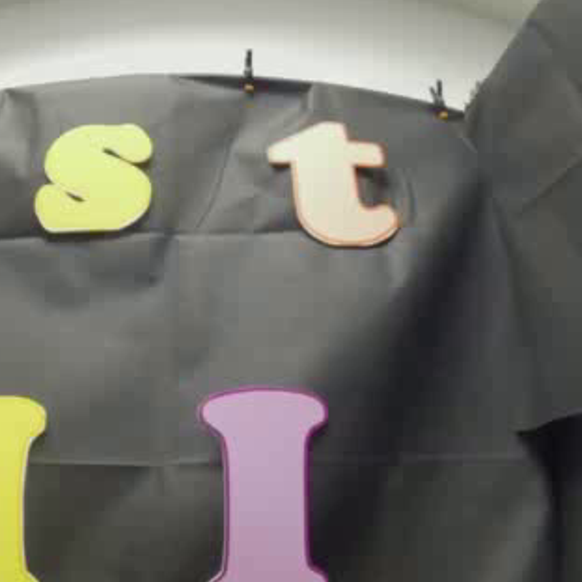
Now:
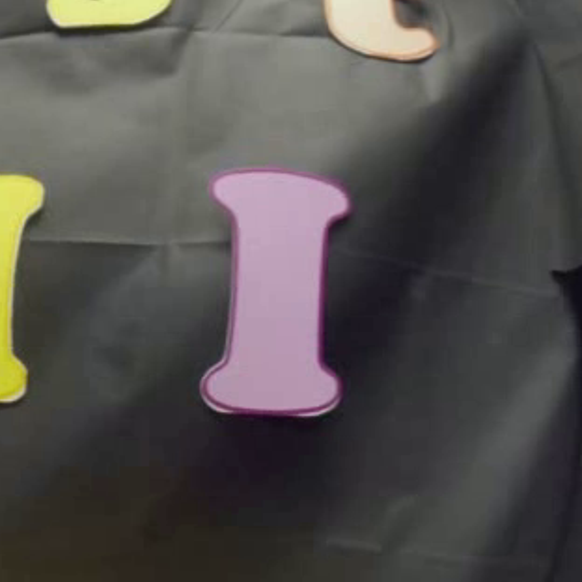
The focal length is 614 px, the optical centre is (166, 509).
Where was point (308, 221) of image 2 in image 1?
[291, 435]
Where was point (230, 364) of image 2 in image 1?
[227, 575]
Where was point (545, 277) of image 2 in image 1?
[512, 439]
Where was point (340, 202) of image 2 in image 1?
[318, 412]
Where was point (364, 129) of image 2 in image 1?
[336, 329]
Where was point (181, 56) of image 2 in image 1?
[164, 264]
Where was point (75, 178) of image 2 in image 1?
[74, 398]
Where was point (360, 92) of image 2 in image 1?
[331, 288]
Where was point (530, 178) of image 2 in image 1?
[491, 343]
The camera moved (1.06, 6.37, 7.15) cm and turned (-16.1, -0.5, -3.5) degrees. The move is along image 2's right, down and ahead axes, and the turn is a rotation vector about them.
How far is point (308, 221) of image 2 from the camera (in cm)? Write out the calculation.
In image 1: (291, 435)
Lens distortion: too large to triangulate
Depth by eye ~ 69.4 cm
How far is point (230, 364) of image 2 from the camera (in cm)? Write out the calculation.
In image 1: (227, 575)
Lens distortion: too large to triangulate
Depth by eye ~ 74.0 cm
